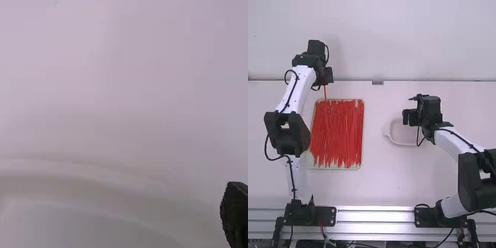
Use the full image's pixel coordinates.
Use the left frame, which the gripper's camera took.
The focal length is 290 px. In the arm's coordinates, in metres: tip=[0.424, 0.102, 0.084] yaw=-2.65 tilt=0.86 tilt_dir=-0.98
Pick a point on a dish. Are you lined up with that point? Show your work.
Dish: at (90, 217)
Where the gripper would land, going straight down: (106, 210)
Gap right in the image ≈ -0.011 m
Gap up in the image ≈ -0.004 m
Image right, in the arm's axes = (cos(yaw), sin(yaw)) = (cos(-2.65), sin(-2.65)) = (-0.882, -0.472)
Image up, in the arm's axes = (-sin(yaw), cos(yaw)) = (0.472, -0.882)
Move = gap right × image right + gap up × image up = -0.011 × (-0.882, -0.472) + (-0.004) × (0.472, -0.882) = (0.008, 0.009) m
Goal = tip + move = (0.424, 0.102) + (0.008, 0.009) = (0.432, 0.111) m
Distance to move = √(0.008² + 0.009²) = 0.012 m
Lined up (within 0.02 m)? 0.012 < 0.02, so yes
